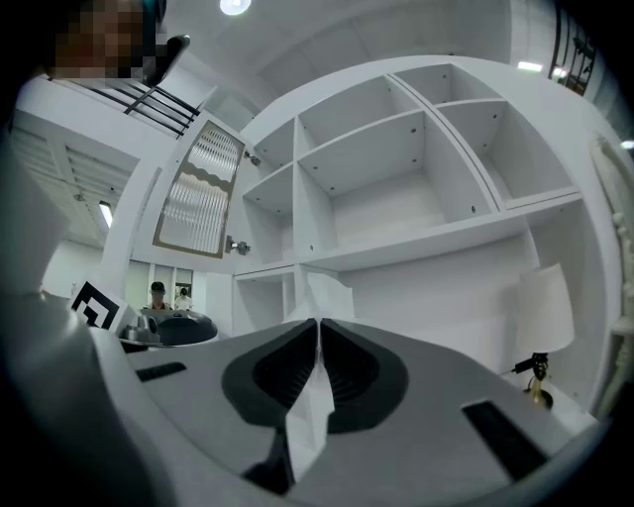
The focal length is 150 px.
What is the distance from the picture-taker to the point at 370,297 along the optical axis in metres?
0.481

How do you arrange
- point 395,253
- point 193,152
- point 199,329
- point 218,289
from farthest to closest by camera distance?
1. point 218,289
2. point 199,329
3. point 193,152
4. point 395,253

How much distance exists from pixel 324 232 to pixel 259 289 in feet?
1.079

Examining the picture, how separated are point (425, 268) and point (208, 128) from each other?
3.235ft

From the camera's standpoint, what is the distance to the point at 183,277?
5.481 meters

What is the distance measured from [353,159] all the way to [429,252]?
1.181 ft

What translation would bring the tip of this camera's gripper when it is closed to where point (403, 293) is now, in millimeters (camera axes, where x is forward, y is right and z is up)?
(324, 277, -88)

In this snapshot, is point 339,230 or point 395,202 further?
point 339,230

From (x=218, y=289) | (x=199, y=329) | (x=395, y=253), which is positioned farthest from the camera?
(x=218, y=289)

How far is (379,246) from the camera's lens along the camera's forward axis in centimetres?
25.9

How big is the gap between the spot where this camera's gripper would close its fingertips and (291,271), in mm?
250

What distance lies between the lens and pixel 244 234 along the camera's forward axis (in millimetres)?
548

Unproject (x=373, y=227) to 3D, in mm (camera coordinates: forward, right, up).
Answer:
(519, 198, 80)

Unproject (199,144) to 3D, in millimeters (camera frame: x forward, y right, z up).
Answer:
(410, -458, 404)

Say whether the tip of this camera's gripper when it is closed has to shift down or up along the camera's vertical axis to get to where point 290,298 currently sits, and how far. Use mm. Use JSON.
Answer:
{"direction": "down", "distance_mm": 161}

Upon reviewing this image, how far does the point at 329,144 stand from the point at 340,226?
30.2 cm

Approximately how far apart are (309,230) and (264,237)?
0.314 metres

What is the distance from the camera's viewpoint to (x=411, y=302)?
1.353ft

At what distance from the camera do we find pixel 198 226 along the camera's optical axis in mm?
397

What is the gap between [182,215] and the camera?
35.5cm

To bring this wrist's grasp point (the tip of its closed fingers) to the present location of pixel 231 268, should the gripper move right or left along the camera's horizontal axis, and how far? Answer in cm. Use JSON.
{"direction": "left", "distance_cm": 29.4}

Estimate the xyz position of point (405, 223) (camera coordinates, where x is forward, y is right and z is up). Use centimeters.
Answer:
(46.5, 29.5, 8.9)

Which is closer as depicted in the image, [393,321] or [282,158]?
[393,321]

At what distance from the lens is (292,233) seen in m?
0.710

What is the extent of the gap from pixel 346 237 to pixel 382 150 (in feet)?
1.071

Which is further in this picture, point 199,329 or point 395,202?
point 199,329

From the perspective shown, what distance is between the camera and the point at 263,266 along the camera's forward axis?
40.1 cm
